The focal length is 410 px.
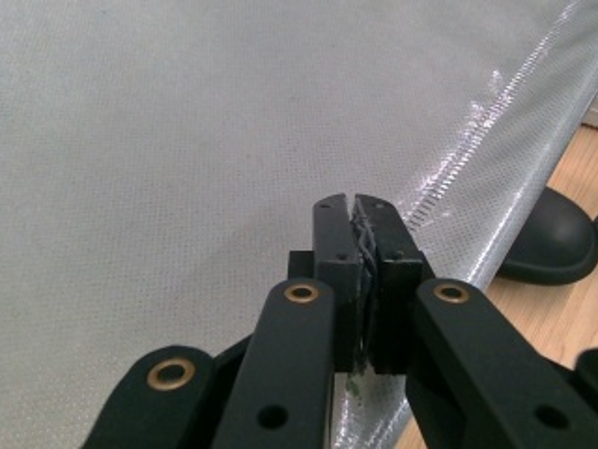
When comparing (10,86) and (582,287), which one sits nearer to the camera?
(10,86)

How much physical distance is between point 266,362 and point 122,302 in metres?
0.079

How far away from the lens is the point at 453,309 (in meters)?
0.068

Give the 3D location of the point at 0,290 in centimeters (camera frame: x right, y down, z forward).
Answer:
(-8.8, 2.0, 12.1)

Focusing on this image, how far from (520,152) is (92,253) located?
0.136 m

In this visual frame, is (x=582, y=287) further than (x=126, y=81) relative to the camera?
Yes

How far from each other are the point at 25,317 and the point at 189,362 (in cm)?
8.4

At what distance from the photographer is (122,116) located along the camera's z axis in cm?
16.5

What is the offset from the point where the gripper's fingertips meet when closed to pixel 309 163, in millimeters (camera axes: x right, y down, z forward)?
(-9, -25, 43)

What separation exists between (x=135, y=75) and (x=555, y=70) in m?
0.168

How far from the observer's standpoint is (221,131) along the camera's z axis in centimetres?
16.3

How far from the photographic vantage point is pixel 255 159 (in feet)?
0.512

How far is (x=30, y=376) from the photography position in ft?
0.351

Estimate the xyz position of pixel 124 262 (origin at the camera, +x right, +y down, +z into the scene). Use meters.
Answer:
(-0.055, 0.012, 0.130)

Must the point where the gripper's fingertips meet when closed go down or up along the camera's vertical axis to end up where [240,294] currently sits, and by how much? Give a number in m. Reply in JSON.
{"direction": "down", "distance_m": 0.019}

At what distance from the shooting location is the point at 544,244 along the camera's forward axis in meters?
0.290

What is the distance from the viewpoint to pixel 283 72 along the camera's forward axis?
175 mm

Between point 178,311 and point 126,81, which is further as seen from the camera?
point 126,81

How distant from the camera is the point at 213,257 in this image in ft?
0.432

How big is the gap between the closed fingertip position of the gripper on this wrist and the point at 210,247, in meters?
0.048

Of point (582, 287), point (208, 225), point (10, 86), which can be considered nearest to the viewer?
point (208, 225)

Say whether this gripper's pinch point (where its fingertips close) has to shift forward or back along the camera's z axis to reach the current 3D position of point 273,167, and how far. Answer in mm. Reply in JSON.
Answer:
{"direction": "forward", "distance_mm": 43}

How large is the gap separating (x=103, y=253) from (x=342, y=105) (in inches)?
4.17

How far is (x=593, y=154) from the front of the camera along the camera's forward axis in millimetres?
382

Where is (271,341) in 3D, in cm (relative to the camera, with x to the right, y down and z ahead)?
(-0.4, 1.8, 6.3)

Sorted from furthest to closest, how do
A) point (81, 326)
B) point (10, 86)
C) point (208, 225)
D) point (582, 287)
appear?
1. point (582, 287)
2. point (10, 86)
3. point (208, 225)
4. point (81, 326)

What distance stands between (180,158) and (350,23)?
10.1cm
